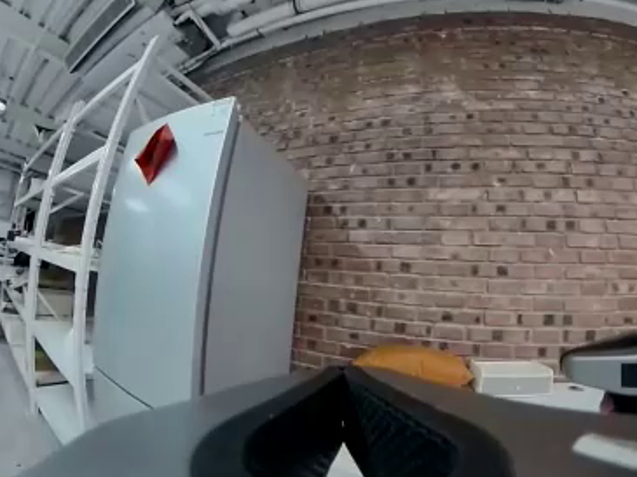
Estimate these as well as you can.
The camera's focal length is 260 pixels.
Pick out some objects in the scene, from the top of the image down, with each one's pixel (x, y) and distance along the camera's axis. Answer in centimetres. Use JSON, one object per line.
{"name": "red cloth", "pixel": [159, 145], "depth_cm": 63.2}
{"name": "white refrigerator", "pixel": [199, 264], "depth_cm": 54.6}
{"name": "white box", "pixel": [506, 378], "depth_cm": 66.8}

